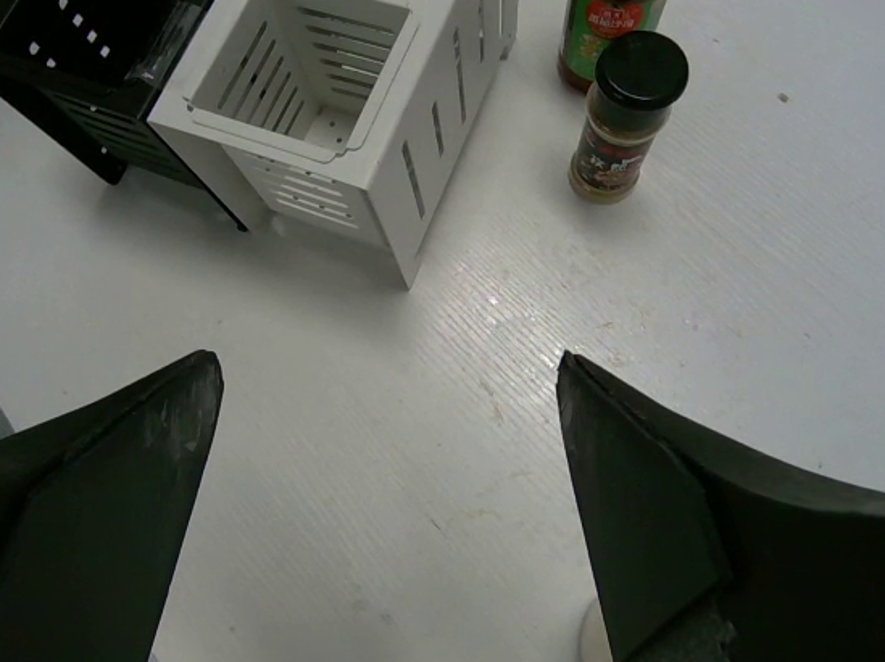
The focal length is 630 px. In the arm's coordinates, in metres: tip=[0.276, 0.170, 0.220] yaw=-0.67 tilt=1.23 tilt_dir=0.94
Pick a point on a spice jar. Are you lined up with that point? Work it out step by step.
Spice jar: at (642, 70)
Going straight down, the gripper lands at: (440, 454)
Offset right in the picture ≈ 0.098 m
Offset up in the picture ≈ 0.155 m
Picture right, in the arm's axes = (cos(yaw), sin(yaw)) = (cos(-0.67), sin(-0.67)) = (0.784, -0.621)
Picture up, in the arm's axes = (-sin(yaw), cos(yaw)) = (0.621, 0.784)
Move = offset right · picture right + offset up · picture up = 0.098 · (0.784, -0.621) + 0.155 · (0.621, 0.784) = (0.173, 0.061) m
New position = tip + move = (0.276, 0.170) + (0.173, 0.061) = (0.449, 0.231) m
Length of the move = √(0.173² + 0.061²) = 0.183 m
Lined up (within 0.02 m)? 0.183 ≥ 0.02, so no
